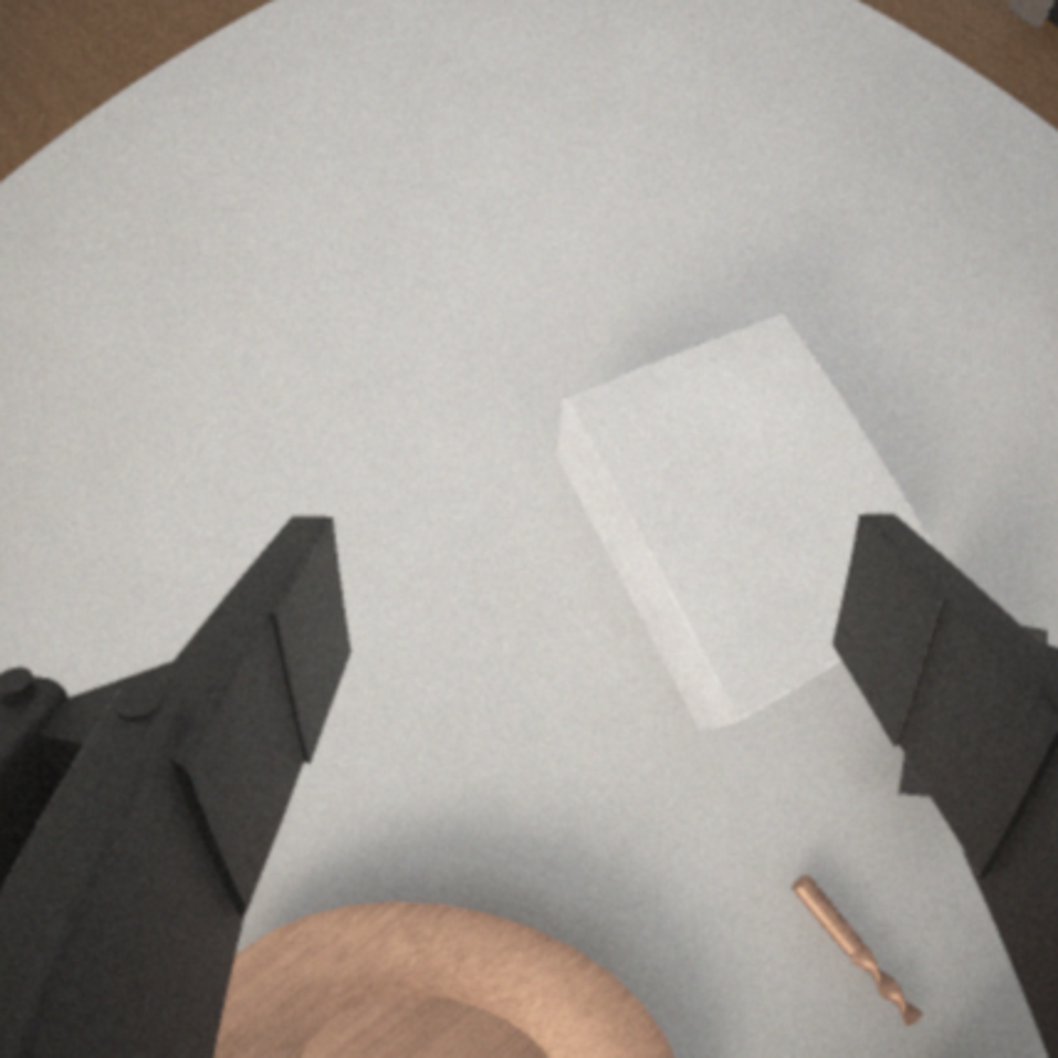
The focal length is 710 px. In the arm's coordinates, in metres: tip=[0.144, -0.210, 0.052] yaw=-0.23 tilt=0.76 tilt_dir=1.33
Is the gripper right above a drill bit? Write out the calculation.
Drill bit: at (851, 945)
Where the gripper would land if lowered straight down: (562, 678)
Gap right in the image ~ 0.087 m
Gap up in the image ~ -0.091 m
Image right, in the arm's axes = (cos(yaw), sin(yaw)) = (cos(-0.23), sin(-0.23)) = (0.974, -0.228)
Image up, in the arm's axes = (-sin(yaw), cos(yaw)) = (0.228, 0.974)
Move = gap right * image right + gap up * image up = 0.087 * (0.974, -0.228) + (-0.091) * (0.228, 0.974) = (0.064, -0.108) m
Goal = tip + move = (0.144, -0.210) + (0.064, -0.108) = (0.208, -0.318) m
Distance to move = sqrt(0.064**2 + (-0.108)**2) = 0.126 m
Lined up (within 0.02 m)? 0.126 >= 0.02, so no
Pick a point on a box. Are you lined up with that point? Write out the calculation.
Box: at (730, 507)
Where the gripper would land if lowered straight down: (562, 678)
Gap right in the image ~ 0.044 m
Gap up in the image ~ 0.040 m
Image right, in the arm's axes = (cos(yaw), sin(yaw)) = (cos(-0.23), sin(-0.23)) = (0.974, -0.228)
Image up, in the arm's axes = (-sin(yaw), cos(yaw)) = (0.228, 0.974)
Move = gap right * image right + gap up * image up = 0.044 * (0.974, -0.228) + 0.040 * (0.228, 0.974) = (0.052, 0.029) m
Goal = tip + move = (0.144, -0.210) + (0.052, 0.029) = (0.196, -0.181) m
Distance to move = sqrt(0.052**2 + 0.029**2) = 0.060 m
Lined up (within 0.02 m)? 0.060 >= 0.02, so no
